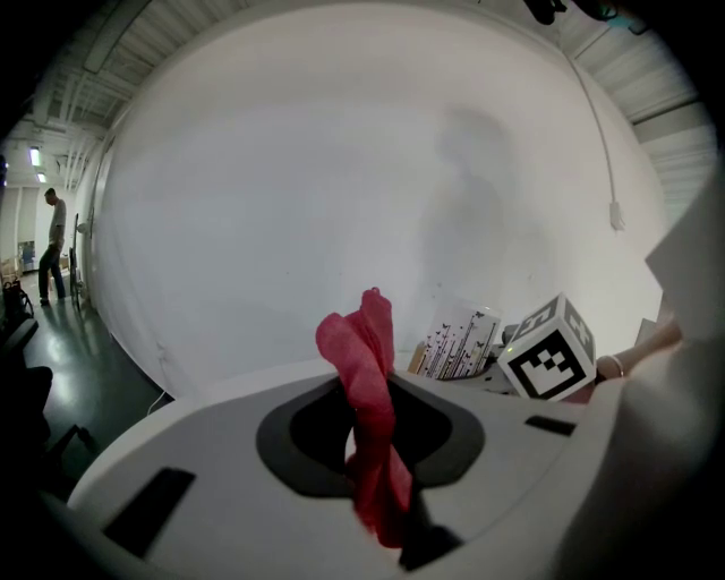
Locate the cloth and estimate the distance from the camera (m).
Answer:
(368, 390), 0.084 m

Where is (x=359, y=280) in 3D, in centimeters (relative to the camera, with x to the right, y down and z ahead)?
(-0.9, -2.0, 35.3)

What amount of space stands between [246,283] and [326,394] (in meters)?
0.412

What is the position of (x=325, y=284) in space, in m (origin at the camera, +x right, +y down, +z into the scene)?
(-0.083, -0.011, 0.360)

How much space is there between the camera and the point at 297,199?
1.087 ft

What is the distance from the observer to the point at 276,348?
39.6 cm

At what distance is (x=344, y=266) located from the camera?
0.351m

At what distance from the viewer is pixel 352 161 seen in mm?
307

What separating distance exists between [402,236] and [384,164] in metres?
0.156

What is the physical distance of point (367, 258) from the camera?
1.129 feet

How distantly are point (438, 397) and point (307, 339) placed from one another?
1.204 feet

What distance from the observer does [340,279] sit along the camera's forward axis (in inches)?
14.01

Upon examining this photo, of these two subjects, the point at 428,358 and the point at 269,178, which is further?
the point at 269,178

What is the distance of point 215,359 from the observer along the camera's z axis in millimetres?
425

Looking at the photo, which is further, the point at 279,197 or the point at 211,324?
the point at 211,324

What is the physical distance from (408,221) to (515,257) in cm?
27.0

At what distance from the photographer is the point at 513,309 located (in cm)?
33.6

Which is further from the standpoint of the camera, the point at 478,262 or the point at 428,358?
the point at 478,262
